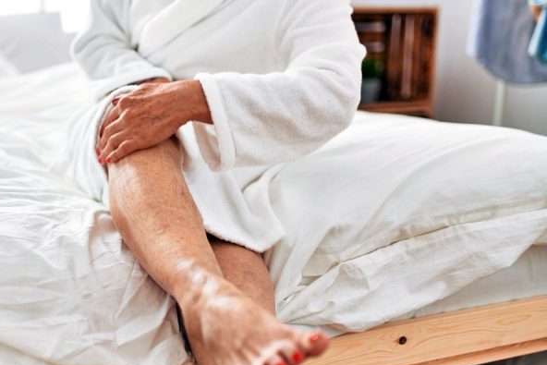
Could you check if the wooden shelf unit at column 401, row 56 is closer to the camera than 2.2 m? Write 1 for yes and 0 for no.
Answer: 0
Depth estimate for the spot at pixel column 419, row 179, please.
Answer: About 2.18 m.
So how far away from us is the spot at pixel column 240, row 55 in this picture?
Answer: About 2.35 m.
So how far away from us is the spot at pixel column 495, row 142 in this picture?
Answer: About 2.29 m.
